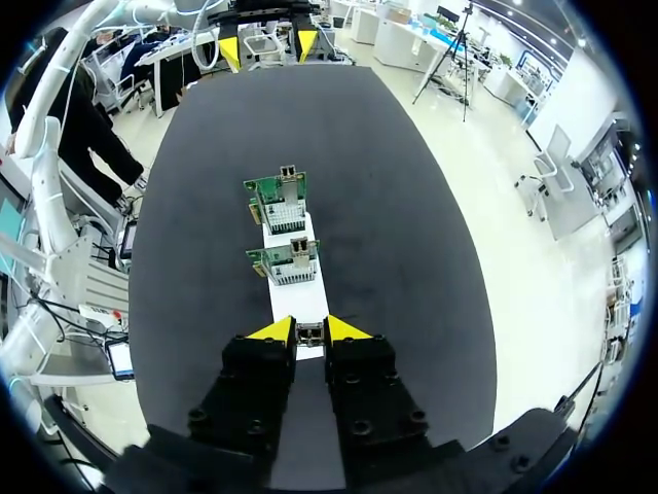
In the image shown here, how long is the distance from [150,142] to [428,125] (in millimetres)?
2653

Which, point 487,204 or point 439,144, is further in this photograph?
point 439,144

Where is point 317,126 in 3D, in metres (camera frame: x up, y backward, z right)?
(0.261, -0.451, 0.002)

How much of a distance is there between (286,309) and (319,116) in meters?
0.433

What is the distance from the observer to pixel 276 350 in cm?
8.6

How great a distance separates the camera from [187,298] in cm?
29.9

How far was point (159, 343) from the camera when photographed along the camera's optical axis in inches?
10.41

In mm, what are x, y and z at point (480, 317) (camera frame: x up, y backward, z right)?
(-144, -298, 303)

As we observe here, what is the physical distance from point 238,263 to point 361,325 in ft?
0.691

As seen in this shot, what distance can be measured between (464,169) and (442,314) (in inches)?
67.38

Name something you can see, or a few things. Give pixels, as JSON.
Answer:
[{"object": "module", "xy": [308, 334]}]

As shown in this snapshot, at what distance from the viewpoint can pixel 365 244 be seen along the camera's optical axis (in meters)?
0.345

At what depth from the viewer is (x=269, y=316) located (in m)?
0.298

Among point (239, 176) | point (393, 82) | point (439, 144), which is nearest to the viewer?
point (239, 176)

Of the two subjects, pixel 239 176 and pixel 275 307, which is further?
pixel 239 176

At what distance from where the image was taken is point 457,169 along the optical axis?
1449 mm

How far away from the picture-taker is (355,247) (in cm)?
34.3

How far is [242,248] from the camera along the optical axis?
0.336m
